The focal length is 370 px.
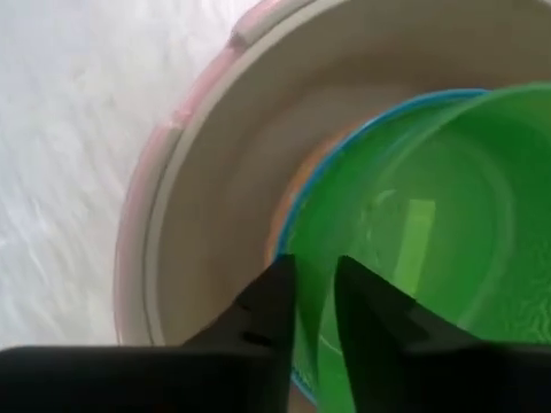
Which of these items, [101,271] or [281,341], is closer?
[281,341]

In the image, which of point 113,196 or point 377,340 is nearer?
point 377,340

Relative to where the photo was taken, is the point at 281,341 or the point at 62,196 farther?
the point at 62,196

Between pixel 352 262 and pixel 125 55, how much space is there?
14.5 centimetres

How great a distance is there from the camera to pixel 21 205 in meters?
0.172

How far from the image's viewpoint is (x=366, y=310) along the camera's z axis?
0.243 ft

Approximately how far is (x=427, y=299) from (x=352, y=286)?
0.079 meters

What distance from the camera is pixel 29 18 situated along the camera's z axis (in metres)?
0.164

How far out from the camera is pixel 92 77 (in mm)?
171

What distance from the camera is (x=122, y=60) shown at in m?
0.172

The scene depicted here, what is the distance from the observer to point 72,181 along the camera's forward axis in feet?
0.573

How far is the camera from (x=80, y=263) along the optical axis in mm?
179

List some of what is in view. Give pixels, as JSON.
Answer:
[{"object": "bright-green bowl", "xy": [480, 218]}, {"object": "large cream-white bowl", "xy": [194, 162]}]

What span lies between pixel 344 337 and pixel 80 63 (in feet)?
0.540

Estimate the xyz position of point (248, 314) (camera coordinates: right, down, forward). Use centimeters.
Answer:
(-0.5, 2.0, 6.8)

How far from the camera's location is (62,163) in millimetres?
173

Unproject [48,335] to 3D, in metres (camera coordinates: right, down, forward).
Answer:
(-0.111, 0.063, 0.180)

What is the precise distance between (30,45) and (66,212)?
0.252 feet
